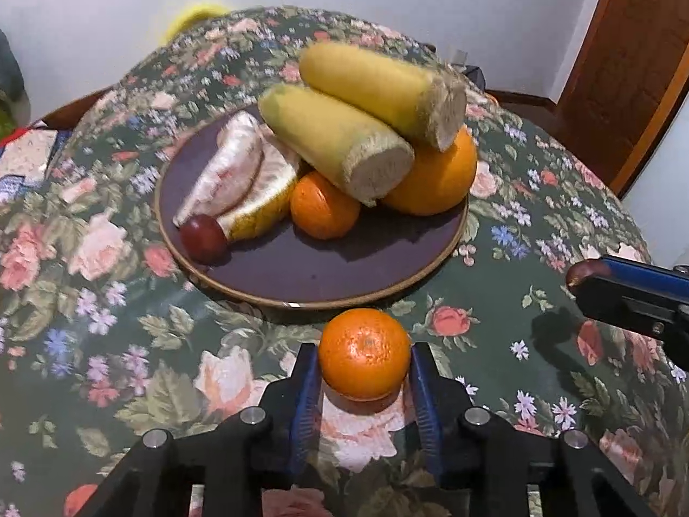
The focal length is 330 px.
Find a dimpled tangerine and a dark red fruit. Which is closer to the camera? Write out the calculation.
Dimpled tangerine: at (364, 352), depth ≈ 10.6 cm
Dark red fruit: at (203, 244), depth ≈ 14.1 cm
Comparison: 10.6 < 14.1
Closer to the camera: dimpled tangerine
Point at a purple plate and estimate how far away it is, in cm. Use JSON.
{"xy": [311, 272], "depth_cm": 16.5}
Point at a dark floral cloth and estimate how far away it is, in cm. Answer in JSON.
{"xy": [96, 309], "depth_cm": 13.1}
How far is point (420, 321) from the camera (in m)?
0.155
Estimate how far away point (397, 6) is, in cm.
115.0
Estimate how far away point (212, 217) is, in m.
0.154
